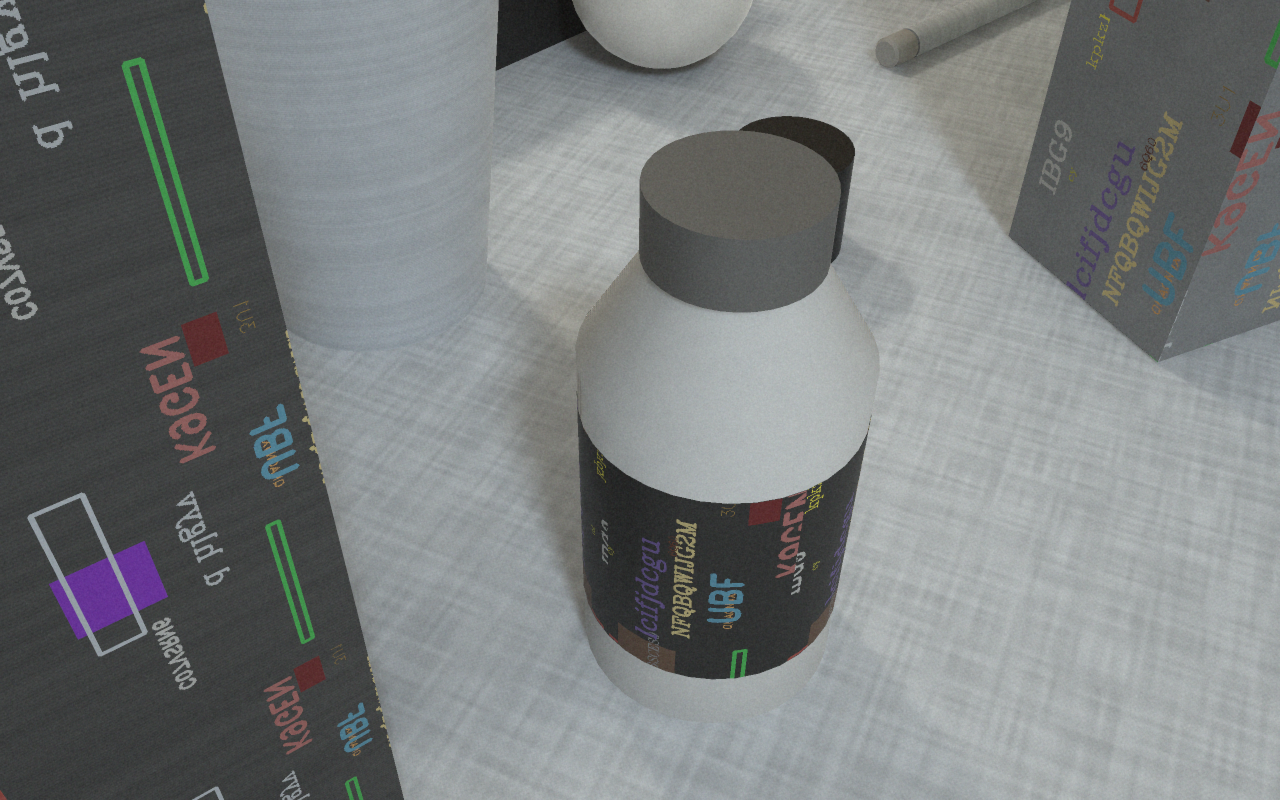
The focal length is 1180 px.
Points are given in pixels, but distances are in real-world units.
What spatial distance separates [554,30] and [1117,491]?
267mm

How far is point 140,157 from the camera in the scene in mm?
111

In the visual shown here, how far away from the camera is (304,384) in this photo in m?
0.30

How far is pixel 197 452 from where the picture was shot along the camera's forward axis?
135mm

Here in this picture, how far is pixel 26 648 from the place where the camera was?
136mm

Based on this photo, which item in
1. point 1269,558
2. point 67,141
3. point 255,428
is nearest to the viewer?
point 67,141

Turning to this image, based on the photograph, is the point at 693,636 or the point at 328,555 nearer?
the point at 328,555

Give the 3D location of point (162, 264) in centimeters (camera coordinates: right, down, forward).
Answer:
(-4.8, -1.4, 11.9)

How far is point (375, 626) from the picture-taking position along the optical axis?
0.809 feet

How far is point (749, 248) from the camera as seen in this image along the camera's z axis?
0.547ft

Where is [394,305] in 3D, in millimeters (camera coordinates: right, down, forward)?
(-62, -24, 301)

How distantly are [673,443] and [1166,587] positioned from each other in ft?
0.45

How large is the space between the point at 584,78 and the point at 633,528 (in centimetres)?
26.2

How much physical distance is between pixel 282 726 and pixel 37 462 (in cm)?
6.5

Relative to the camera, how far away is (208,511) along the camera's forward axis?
0.14 m

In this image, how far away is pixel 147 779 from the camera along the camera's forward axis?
16.1 centimetres

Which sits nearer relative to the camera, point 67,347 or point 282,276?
point 67,347

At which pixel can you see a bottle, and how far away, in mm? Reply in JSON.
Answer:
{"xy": [721, 431], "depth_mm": 180}
